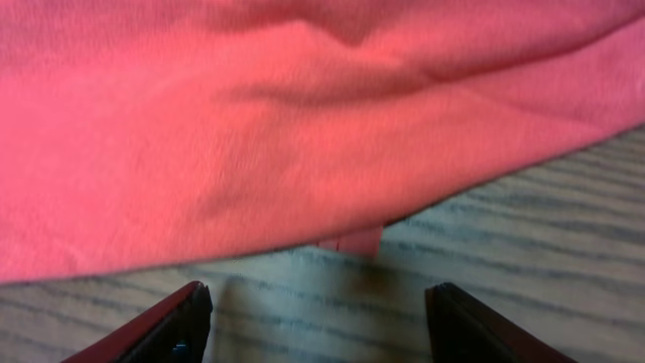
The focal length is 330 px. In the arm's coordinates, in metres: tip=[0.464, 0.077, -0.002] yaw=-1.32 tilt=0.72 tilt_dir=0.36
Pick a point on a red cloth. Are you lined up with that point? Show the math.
Red cloth: pixel (500, 80)
Going straight down, the gripper lands at: (321, 298)
Offset right in the image ≈ 0.060 m
Offset up in the image ≈ 0.069 m
Image right, in the arm's axes = (cos(yaw), sin(yaw)) = (cos(-1.32), sin(-1.32)) = (0.248, -0.969)
Image up, in the arm's axes = (-sin(yaw), cos(yaw)) = (0.969, 0.248)
Move = offset right × image right + offset up × image up = 0.060 × (0.248, -0.969) + 0.069 × (0.969, 0.248) = (0.082, -0.041) m
New position = tip + move = (0.464, 0.077) + (0.082, -0.041) = (0.546, 0.036) m
Length of the move = √(0.082² + (-0.041)²) = 0.092 m
Lined up (within 0.02 m)? 0.092 ≥ 0.02, so no
